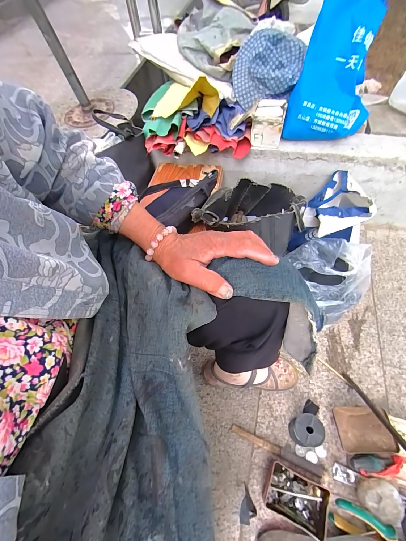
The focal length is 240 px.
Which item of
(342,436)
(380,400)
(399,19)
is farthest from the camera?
(399,19)

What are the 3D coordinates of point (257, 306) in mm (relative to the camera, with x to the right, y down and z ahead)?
(62, 42, 270)

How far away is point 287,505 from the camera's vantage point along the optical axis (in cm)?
47.9

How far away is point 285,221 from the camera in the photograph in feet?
2.17

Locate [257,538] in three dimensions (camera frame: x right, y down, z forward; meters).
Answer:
(0.108, 0.531, 0.466)

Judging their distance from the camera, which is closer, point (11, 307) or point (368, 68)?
point (11, 307)

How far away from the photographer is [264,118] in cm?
73.2

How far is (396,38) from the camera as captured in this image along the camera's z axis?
3.335 ft

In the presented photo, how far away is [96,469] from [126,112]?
4.631 ft

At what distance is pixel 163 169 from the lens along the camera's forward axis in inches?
38.11

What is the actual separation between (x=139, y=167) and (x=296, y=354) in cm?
102.8

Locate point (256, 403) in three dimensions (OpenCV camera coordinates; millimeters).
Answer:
(137, 344, 609)

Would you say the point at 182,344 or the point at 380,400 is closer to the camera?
the point at 182,344

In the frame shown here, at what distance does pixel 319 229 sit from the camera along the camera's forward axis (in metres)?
0.66

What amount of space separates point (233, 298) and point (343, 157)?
73.2 cm

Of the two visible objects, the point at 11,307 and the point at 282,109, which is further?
the point at 282,109

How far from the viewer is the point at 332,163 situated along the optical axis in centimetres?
76.7

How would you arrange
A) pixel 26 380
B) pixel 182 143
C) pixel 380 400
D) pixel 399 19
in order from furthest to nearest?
1. pixel 399 19
2. pixel 182 143
3. pixel 380 400
4. pixel 26 380

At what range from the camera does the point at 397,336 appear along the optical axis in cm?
66.2

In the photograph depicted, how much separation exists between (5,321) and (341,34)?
92.7 centimetres

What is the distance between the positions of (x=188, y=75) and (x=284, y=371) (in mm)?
1318

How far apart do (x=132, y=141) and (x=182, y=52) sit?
0.50 m

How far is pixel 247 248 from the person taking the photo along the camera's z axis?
0.27 meters
